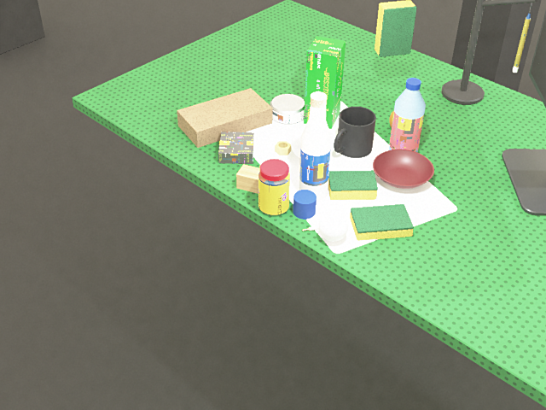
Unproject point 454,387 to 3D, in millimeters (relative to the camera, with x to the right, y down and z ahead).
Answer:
(526, 528, 2135)

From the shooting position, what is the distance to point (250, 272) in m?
2.48

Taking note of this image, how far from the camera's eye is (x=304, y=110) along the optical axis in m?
1.71

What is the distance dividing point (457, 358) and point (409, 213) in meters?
0.91

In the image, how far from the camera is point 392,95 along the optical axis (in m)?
1.82

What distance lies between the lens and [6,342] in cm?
224.2

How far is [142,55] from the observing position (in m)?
3.63

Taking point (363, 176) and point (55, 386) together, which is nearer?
point (363, 176)

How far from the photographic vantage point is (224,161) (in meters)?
1.59

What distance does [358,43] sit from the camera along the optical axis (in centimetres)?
202.3

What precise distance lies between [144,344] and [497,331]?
128.0cm

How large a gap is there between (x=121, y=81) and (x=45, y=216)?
101.2 cm

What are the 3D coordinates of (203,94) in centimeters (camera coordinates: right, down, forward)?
(-17.1, -27.2, 181.4)

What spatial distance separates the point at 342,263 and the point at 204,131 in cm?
46.7

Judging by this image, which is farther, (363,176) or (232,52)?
(232,52)

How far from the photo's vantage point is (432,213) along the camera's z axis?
147.6cm

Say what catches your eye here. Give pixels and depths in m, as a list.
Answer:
- box [224, 116]: 1.660 m

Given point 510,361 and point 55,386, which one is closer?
point 510,361
